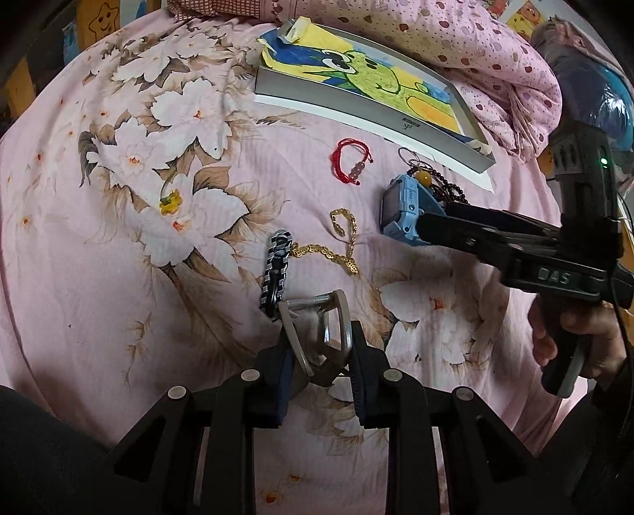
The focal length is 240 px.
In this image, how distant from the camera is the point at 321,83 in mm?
198

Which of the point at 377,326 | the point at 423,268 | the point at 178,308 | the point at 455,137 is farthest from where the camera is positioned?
the point at 455,137

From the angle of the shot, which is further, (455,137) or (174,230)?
(455,137)

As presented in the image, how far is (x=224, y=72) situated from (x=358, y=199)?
0.744 ft

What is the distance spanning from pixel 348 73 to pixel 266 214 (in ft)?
0.951

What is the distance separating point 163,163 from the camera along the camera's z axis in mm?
150

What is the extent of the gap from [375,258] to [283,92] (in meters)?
0.201

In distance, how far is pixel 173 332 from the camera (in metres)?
0.117

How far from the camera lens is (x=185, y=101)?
17.4 centimetres

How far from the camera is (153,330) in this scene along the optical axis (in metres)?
0.112

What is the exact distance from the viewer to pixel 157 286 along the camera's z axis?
0.120 metres

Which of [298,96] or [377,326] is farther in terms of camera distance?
[298,96]

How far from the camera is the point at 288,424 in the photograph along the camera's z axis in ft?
0.405

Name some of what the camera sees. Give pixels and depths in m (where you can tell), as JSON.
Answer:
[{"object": "grey watch", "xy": [317, 329]}, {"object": "dotted pink quilt", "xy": [476, 52]}, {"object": "dinosaur drawing", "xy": [380, 85], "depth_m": 0.290}]

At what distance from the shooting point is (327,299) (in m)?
0.122

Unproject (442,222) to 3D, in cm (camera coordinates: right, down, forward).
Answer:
(7.5, -2.7, 13.2)

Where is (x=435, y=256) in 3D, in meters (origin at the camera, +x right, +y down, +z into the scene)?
(0.105, -0.009, 0.202)

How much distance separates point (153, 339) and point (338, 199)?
16.6 centimetres
